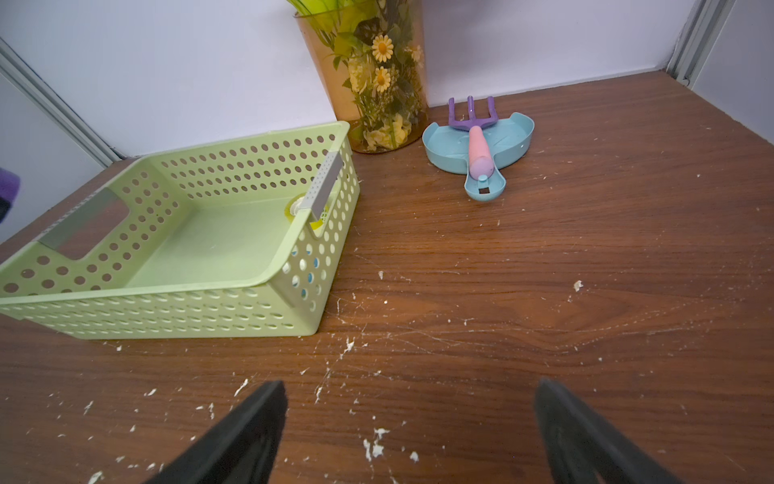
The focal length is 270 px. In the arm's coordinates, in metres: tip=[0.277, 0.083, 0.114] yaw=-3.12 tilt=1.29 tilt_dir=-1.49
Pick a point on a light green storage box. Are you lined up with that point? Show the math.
Light green storage box: at (208, 264)
Spot straight below the gripper: (444, 466)
Error right in the image ≈ -0.263 m
Error up in the image ≈ 0.190 m
Image right, in the arm's axes = (cos(yaw), sin(yaw)) = (cos(-3.12), sin(-3.12)) = (-1.000, -0.022)
Image up, in the arm's axes = (-sin(yaw), cos(yaw)) = (0.022, -1.000)
Move = error right × image right + error up × image up = -0.263 × (-1.000, -0.022) + 0.190 × (0.022, -1.000) = (0.267, -0.184) m
Target = tip + move = (0.277, 0.083) + (0.267, -0.184) = (0.544, -0.101) m
Length of the move = √(0.267² + (-0.184)²) = 0.324 m
Lined up (within 0.02 m)? 0.324 ≥ 0.02, so no
